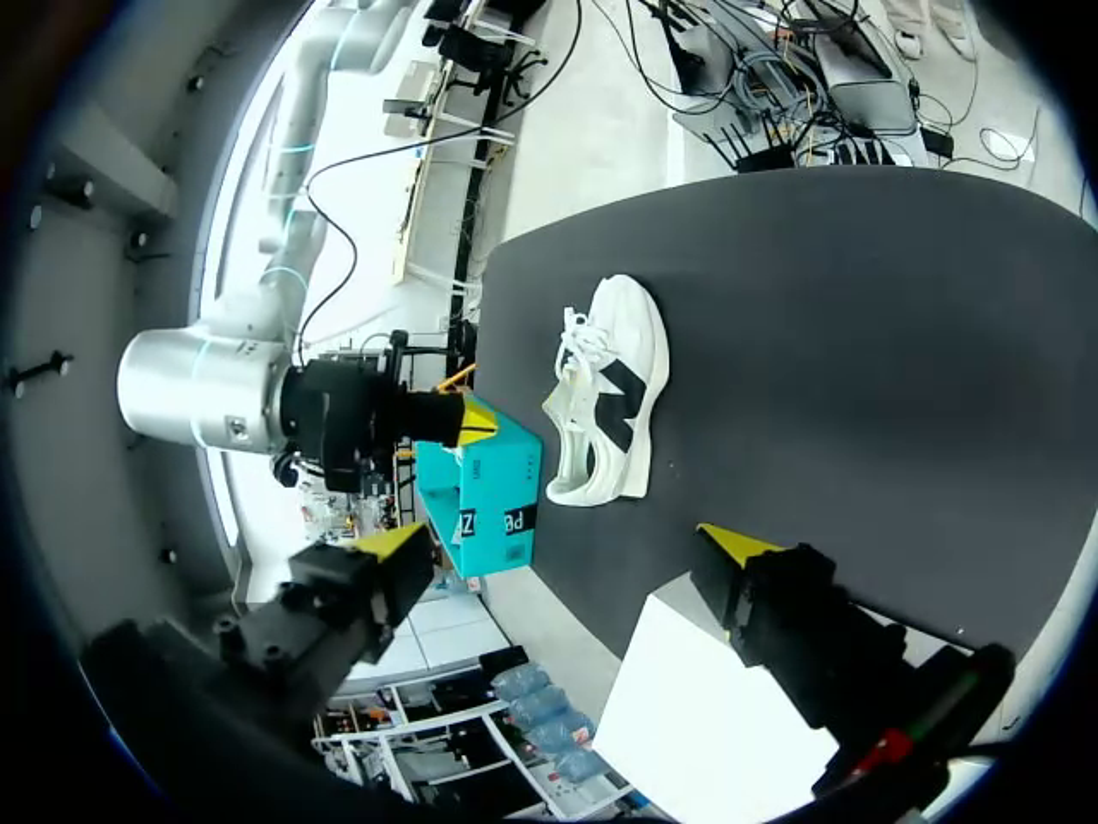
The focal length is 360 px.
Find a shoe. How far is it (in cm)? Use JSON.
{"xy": [611, 356], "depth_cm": 40.5}
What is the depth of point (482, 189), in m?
3.106
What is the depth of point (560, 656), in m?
2.050
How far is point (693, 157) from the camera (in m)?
1.163
